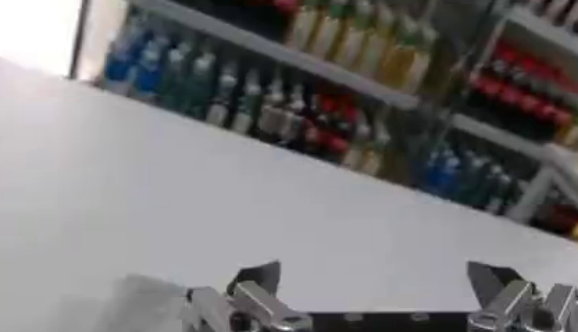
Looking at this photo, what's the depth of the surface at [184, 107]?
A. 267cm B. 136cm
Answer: B
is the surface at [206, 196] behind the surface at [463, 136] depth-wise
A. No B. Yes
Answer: A
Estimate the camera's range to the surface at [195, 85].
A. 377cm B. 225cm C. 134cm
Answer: C
